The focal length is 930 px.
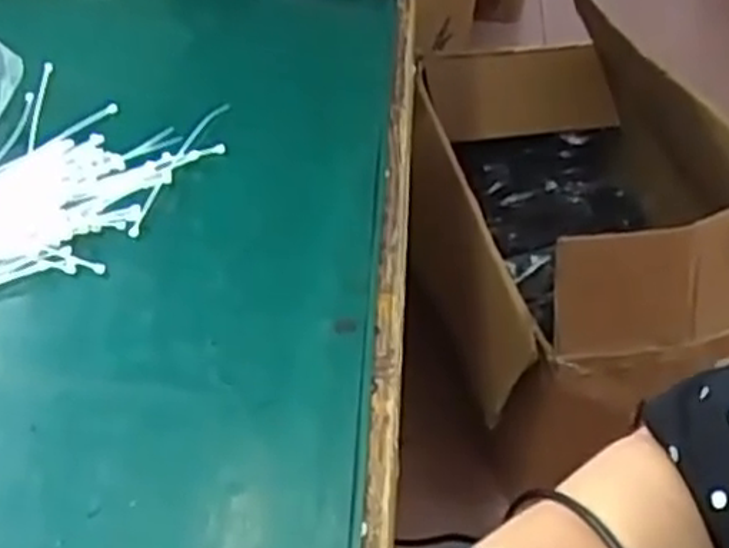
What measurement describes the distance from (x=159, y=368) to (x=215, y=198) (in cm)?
12.1

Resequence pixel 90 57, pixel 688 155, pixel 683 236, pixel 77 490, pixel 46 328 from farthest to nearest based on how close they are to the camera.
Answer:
pixel 688 155
pixel 683 236
pixel 90 57
pixel 46 328
pixel 77 490

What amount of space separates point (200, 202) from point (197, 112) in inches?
2.87

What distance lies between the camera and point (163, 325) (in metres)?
0.448

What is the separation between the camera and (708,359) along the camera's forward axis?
1.063m

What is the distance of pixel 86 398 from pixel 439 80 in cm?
110.5

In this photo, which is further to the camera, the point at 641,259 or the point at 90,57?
the point at 641,259

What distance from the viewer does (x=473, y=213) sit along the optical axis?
1280 millimetres

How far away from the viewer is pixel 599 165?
4.860 feet

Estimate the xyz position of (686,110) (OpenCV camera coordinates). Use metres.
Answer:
(0.506, -0.256, 1.440)

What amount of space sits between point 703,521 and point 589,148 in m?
1.227

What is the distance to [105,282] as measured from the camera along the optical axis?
1.528 ft

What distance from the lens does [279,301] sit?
466 mm

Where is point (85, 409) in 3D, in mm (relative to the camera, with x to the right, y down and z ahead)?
(-123, 60, 416)

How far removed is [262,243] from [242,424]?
0.395 ft

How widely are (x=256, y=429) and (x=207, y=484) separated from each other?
0.032 metres

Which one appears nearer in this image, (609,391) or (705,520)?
(705,520)

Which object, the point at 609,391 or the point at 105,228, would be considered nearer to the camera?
the point at 105,228

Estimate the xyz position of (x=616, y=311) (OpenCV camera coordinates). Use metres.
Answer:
(0.277, 0.041, 1.016)

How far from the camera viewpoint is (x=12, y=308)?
45.6 centimetres

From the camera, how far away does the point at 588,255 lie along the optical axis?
981 mm

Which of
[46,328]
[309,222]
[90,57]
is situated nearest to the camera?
[46,328]

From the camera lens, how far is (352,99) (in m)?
0.568
